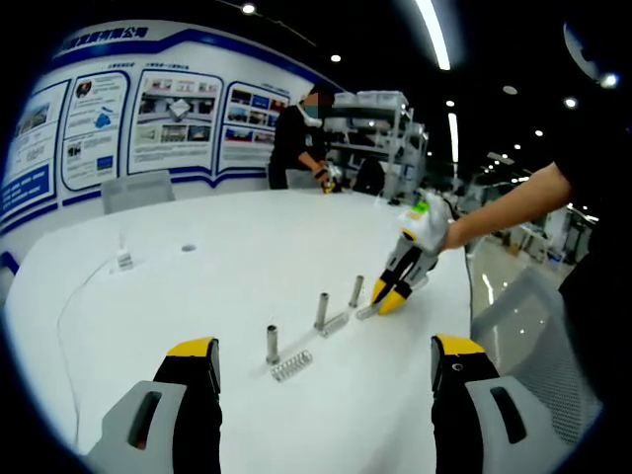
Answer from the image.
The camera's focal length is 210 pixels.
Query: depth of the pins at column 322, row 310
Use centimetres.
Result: 27.2 centimetres
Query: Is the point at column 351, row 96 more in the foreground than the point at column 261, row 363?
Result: No
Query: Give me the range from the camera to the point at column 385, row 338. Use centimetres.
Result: 27.8 centimetres
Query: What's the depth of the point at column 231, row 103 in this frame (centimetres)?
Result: 177.6 centimetres
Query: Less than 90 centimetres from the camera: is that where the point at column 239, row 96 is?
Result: No
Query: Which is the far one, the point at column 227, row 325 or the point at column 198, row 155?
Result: The point at column 198, row 155
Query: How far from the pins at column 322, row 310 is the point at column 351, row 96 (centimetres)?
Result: 285.5 centimetres
